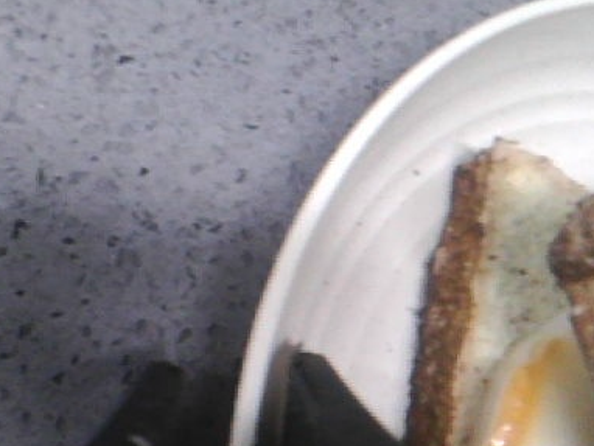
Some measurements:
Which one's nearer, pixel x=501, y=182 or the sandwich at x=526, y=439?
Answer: the sandwich at x=526, y=439
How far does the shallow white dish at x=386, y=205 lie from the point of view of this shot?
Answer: 14.2 centimeters
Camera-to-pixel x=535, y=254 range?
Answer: 13.5 centimeters
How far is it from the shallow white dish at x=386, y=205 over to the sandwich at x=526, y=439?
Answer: 4.6 centimeters
